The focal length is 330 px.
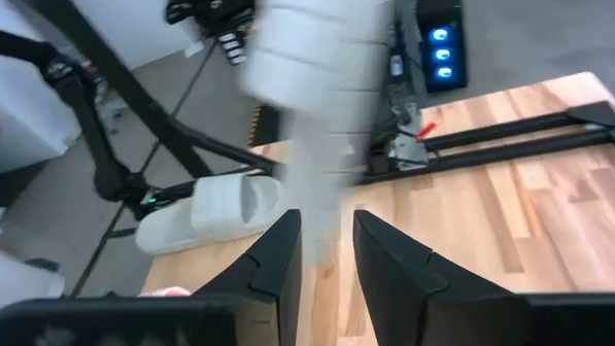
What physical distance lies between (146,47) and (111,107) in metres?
0.90

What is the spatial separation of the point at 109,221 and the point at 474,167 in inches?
102.74

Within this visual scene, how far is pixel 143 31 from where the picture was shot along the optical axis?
3778 mm

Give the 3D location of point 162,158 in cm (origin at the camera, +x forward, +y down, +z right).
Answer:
(276.6, -12.6, -121.2)

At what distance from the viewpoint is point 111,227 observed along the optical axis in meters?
2.41

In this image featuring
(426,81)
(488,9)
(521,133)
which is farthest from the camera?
(488,9)

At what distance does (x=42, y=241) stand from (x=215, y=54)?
2440 millimetres

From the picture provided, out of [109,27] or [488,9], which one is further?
[109,27]

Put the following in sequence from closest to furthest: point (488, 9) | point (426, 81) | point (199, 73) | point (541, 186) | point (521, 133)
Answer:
point (541, 186), point (521, 133), point (426, 81), point (488, 9), point (199, 73)

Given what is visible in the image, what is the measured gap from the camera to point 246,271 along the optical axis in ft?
0.22

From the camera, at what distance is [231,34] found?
1.67 metres

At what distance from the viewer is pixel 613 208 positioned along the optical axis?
0.47m

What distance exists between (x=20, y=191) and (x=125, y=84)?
407.5cm

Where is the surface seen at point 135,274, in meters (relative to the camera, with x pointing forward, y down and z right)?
(1.973, 0.602, -1.022)

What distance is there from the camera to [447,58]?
180.9 cm

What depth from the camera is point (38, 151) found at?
362.1 cm

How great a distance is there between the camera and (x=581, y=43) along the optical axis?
1.83m

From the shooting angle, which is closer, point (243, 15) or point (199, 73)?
point (243, 15)

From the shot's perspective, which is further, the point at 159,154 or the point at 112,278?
the point at 159,154

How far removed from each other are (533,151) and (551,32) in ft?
6.42

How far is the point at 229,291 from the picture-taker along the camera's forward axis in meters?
0.06

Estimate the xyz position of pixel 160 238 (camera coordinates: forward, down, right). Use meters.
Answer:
(0.522, 0.102, -0.231)

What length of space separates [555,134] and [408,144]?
24.3cm
